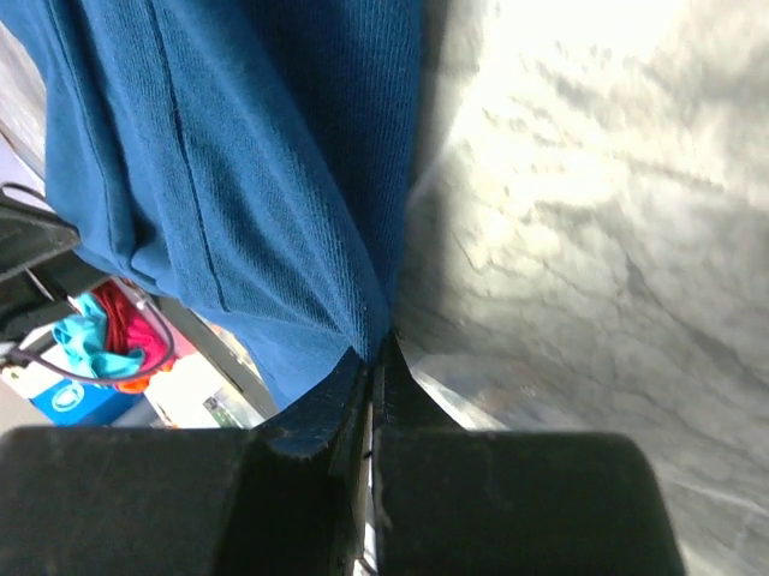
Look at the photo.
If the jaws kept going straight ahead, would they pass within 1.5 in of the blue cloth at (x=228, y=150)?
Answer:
No
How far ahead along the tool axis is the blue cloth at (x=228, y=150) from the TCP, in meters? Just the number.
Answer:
0.031
